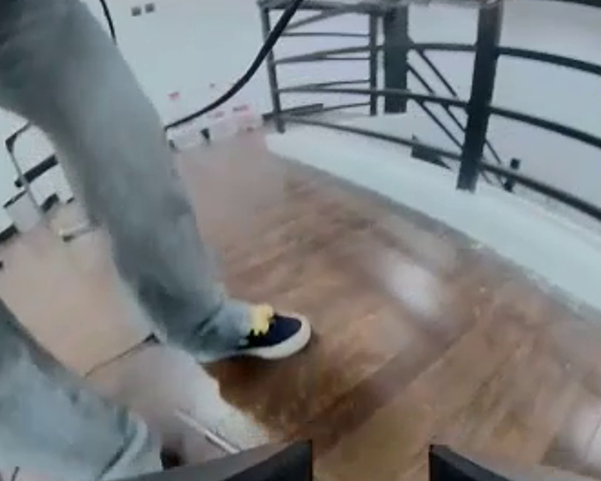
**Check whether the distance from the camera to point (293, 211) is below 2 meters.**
yes

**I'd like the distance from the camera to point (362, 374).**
0.433 meters

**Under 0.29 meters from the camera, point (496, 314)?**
no

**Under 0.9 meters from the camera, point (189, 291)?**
yes

